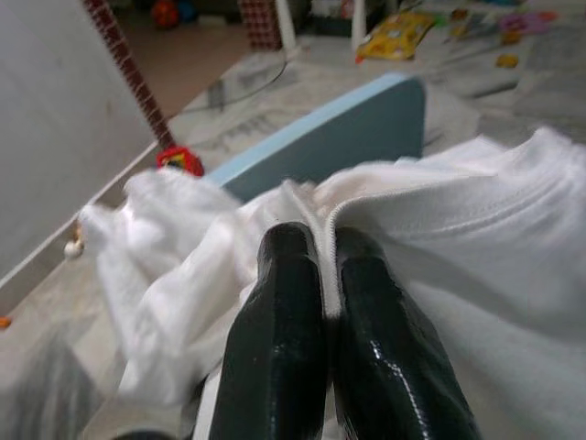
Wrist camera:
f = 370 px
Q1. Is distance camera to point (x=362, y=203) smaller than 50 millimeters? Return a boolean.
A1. false

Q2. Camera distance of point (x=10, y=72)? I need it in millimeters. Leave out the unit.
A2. 913

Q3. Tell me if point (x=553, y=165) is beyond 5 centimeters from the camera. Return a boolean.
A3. true

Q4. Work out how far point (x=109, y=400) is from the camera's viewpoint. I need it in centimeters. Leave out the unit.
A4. 83.8

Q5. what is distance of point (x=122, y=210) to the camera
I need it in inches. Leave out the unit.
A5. 12.4

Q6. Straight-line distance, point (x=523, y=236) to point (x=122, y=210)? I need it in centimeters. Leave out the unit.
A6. 30.2

